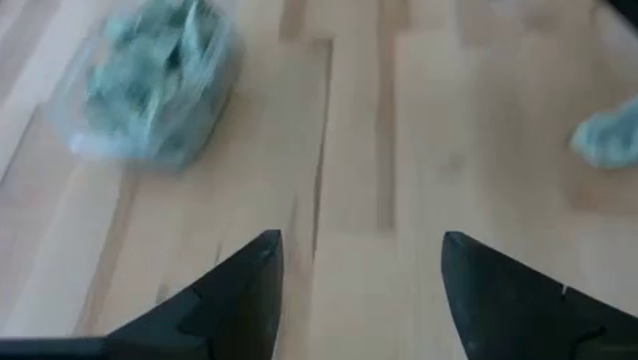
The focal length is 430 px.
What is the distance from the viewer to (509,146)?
0.245 meters

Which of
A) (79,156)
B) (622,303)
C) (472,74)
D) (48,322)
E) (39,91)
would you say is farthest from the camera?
(39,91)

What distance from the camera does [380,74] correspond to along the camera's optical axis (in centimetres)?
28.9

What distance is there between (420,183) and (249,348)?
7.26 inches

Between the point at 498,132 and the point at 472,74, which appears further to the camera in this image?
the point at 472,74

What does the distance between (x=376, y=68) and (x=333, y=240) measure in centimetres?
12.6

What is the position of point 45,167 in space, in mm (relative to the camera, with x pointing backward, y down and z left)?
(-301, -9, 190)

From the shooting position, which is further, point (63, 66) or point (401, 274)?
point (63, 66)

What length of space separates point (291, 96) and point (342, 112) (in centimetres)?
4.0

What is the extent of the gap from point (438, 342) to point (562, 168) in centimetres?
11.6

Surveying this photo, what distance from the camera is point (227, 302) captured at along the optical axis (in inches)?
2.71

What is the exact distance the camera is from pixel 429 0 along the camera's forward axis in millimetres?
315

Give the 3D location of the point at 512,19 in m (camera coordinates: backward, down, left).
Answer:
(-0.292, -0.111, -0.133)

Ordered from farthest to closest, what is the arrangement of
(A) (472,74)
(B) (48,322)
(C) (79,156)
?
(C) (79,156), (A) (472,74), (B) (48,322)

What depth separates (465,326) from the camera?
0.300ft

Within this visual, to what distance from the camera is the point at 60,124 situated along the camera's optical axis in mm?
315

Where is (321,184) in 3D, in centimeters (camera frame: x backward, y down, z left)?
(-25.5, 0.3, -0.2)

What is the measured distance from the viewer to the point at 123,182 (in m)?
0.283

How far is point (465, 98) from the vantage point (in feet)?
0.875

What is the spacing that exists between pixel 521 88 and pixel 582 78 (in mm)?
37

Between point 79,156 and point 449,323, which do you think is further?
point 79,156

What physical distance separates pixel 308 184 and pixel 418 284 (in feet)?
0.280

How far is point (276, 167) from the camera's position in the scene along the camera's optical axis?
267 millimetres
